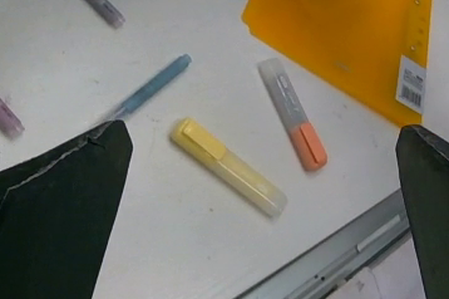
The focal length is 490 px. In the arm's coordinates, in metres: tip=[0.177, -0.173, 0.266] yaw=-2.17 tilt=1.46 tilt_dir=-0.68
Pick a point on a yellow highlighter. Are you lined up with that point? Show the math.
Yellow highlighter: at (190, 135)
Where the gripper would land if lowered straight down: (55, 265)
Error right in the image ≈ 0.077 m
Error up in the image ≈ 0.109 m
Image right, in the arm's axes = (cos(yaw), sin(yaw)) = (cos(-2.17), sin(-2.17)) = (-0.564, -0.826)
Image up, in the arm's axes = (-sin(yaw), cos(yaw)) = (0.826, -0.564)
Move = error right × image right + error up × image up = 0.077 × (-0.564, -0.826) + 0.109 × (0.826, -0.564) = (0.047, -0.125) m
New position = tip + move = (0.177, -0.173) + (0.047, -0.125) = (0.224, -0.298) m
Distance to move = √(0.047² + (-0.125)²) = 0.134 m
Lined up (within 0.02 m)? 0.134 ≥ 0.02, so no
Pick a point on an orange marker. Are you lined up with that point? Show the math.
Orange marker: at (304, 136)
Where the gripper would land if lowered straight down: (55, 265)
Error right in the image ≈ 0.194 m
Error up in the image ≈ 0.140 m
Image right, in the arm's axes = (cos(yaw), sin(yaw)) = (cos(-2.17), sin(-2.17)) = (-0.564, -0.826)
Image up, in the arm's axes = (-sin(yaw), cos(yaw)) = (0.826, -0.564)
Move = error right × image right + error up × image up = 0.194 × (-0.564, -0.826) + 0.140 × (0.826, -0.564) = (0.006, -0.239) m
New position = tip + move = (0.177, -0.173) + (0.006, -0.239) = (0.183, -0.412) m
Distance to move = √(0.006² + (-0.239)²) = 0.239 m
Lined up (within 0.02 m)? 0.239 ≥ 0.02, so no
